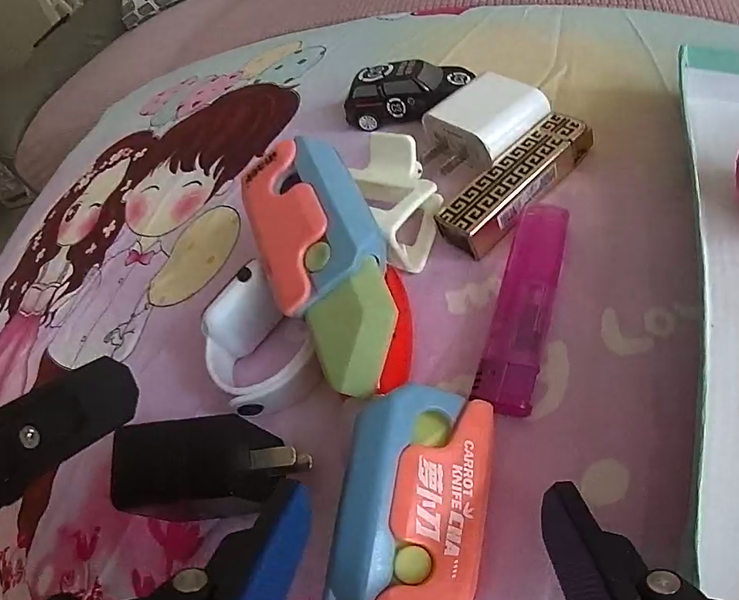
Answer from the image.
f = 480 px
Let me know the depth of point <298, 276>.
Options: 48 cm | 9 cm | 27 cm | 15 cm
15 cm

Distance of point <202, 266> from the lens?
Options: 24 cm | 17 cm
24 cm

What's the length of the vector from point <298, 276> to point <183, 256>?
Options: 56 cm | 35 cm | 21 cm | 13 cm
13 cm

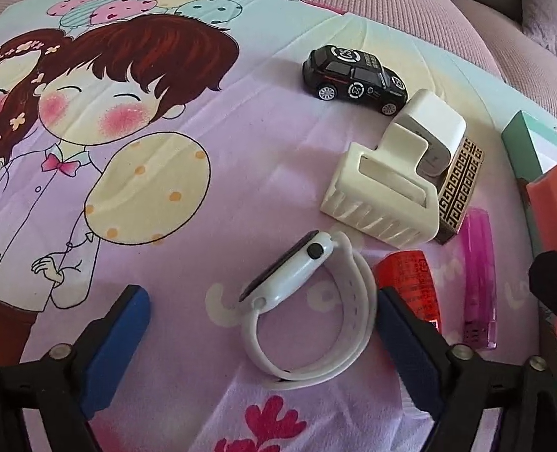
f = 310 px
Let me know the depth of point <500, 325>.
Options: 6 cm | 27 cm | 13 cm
13 cm

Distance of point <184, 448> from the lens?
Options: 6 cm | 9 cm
9 cm

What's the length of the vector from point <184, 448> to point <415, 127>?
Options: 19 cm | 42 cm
19 cm

